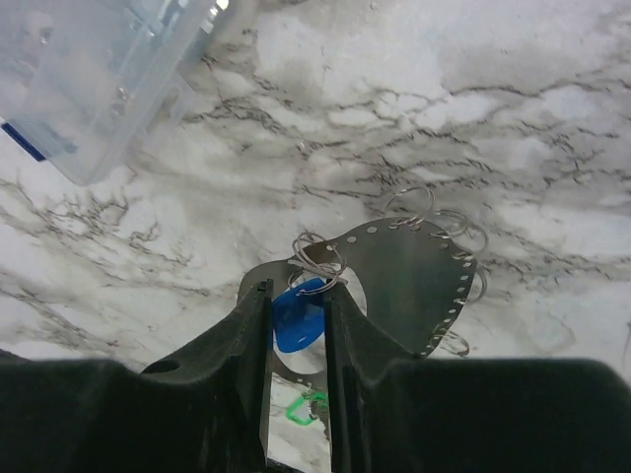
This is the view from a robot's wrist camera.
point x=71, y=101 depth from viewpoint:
0.225 meters
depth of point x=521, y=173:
0.185 meters
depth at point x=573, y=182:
0.181 meters
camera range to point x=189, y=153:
0.231 meters
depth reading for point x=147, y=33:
0.174 meters
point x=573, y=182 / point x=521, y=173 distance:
0.024 meters
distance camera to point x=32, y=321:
0.364 meters
